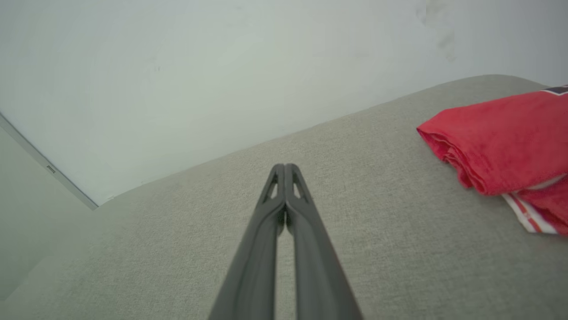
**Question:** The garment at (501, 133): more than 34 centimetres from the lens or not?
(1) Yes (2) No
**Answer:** (2)

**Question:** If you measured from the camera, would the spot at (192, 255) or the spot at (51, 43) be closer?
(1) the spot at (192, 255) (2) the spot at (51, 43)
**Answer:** (1)

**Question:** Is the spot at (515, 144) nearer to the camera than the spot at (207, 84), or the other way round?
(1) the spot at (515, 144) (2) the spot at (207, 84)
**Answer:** (1)

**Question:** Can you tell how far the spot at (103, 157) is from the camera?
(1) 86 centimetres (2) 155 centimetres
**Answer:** (1)

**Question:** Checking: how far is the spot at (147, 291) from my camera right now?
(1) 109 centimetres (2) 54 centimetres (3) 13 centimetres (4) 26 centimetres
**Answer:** (4)

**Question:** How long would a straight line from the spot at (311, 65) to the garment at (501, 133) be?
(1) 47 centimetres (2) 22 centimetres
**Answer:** (1)

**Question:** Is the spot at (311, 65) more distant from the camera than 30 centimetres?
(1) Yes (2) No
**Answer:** (1)

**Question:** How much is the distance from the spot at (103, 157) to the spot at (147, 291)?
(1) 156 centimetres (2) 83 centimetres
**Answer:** (2)

